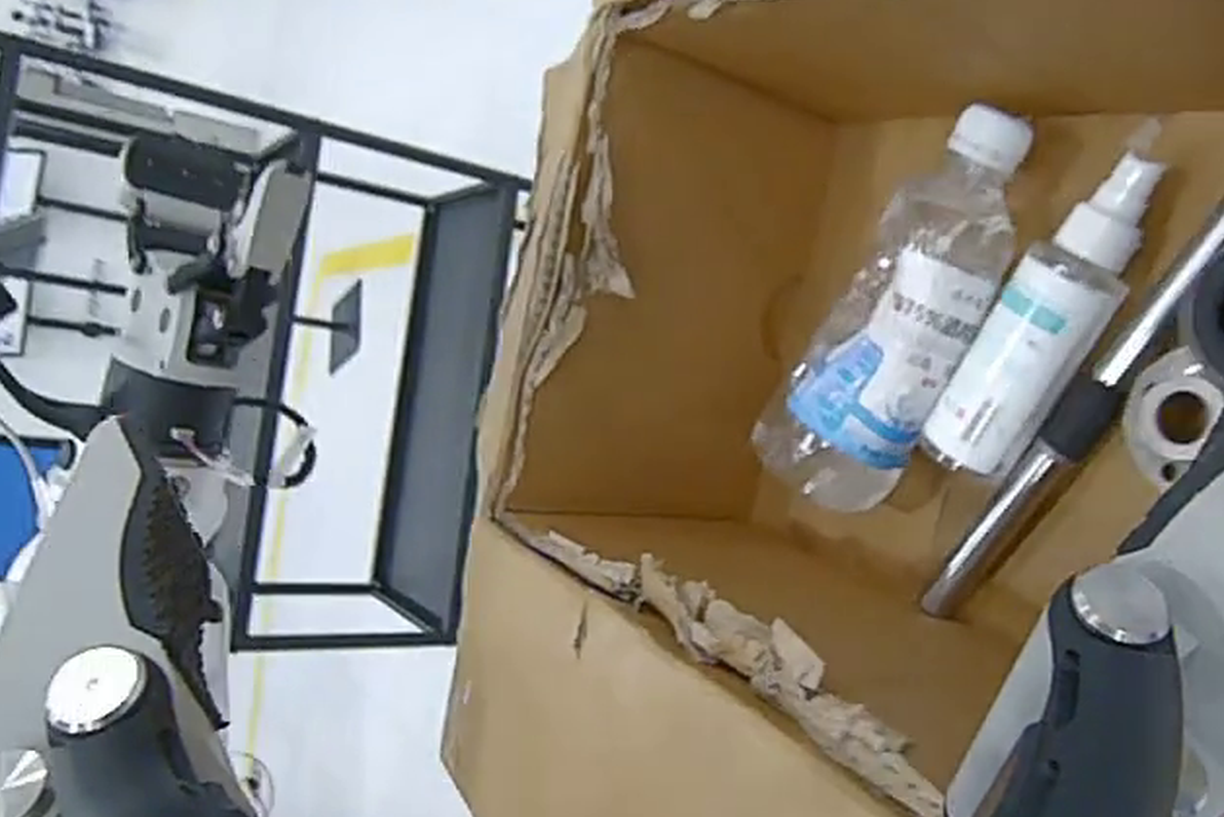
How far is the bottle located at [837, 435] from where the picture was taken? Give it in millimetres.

That's 399 millimetres.

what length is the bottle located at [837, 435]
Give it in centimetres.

Looks like 18.6 centimetres.

